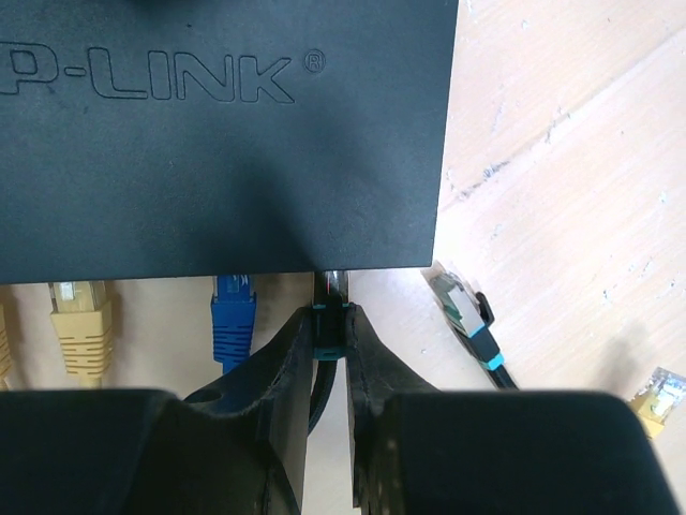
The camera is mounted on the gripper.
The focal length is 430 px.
> what is distance of the loose black plug at pixel (466, 317) to the camera
[millimeters] Return JSON.
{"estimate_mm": 150}
> Can you tell how far the small flat black box at pixel (214, 140) is from the camera, in millimeters? Return JSON.
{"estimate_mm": 100}
> Which one is closer up, pixel (189, 399) or the blue plug at pixel (235, 311)? Return JSON.
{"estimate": "pixel (189, 399)"}
> Where along the depth axis is the yellow plug at pixel (79, 317), counting from the camera, in millimeters? Return JSON.
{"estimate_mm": 119}
> I'm trying to tell which is farther from the camera, pixel (408, 53) or pixel (583, 246). Return JSON.
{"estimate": "pixel (583, 246)"}
